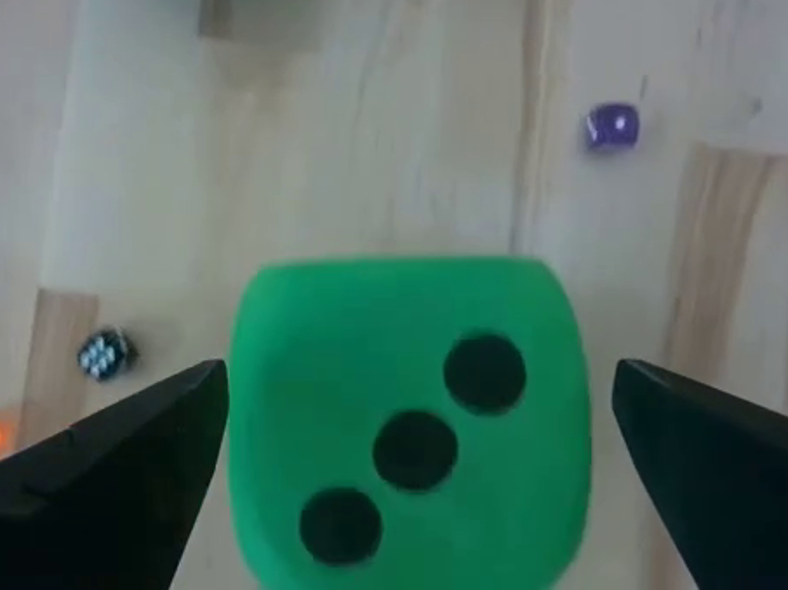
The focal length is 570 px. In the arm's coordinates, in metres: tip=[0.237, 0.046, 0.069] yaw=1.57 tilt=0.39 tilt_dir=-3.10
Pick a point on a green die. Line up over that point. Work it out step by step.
Green die: at (409, 388)
Going straight down, the gripper lands at: (424, 377)
Gap right in the picture: about -0.003 m
Gap up in the picture: about -0.002 m
Picture right, in the arm's axes = (cos(yaw), sin(yaw)) = (cos(1.57), sin(1.57)) = (0.001, 1.000)
Picture up, in the arm's axes = (-sin(yaw), cos(yaw)) = (-1.000, 0.001)
Move = gap right * picture right + gap up * picture up = -0.003 * (0.001, 1.000) + (-0.002) * (-1.000, 0.001) = (0.002, -0.003) m
New position = tip + move = (0.237, 0.046) + (0.002, -0.003) = (0.239, 0.043) m
Distance to move = sqrt(0.002^2 + (-0.003)^2) = 0.004 m
Lined up already (within 0.02 m)? 0.004 < 0.02, so yes
